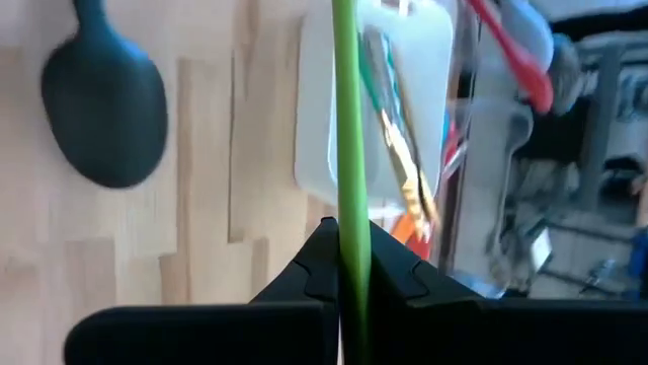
In this photo, of the green utensil at column 347, row 121 and the surface at column 577, row 166, the one closer to the camera is the green utensil at column 347, row 121.
The camera sees the black spoon at column 104, row 106 at a depth of 0.2 meters.
The distance from the camera to the surface at column 595, row 137 is 2.3 meters.
In this photo, of the surface at column 616, row 183 and the surface at column 520, row 205, the more distant one is the surface at column 520, row 205.
Comparing the surface at column 635, row 198 with the surface at column 532, row 228, the nearer to the camera is the surface at column 635, row 198.
In camera coordinates, the surface at column 155, row 72 has a depth of 0.2 meters.
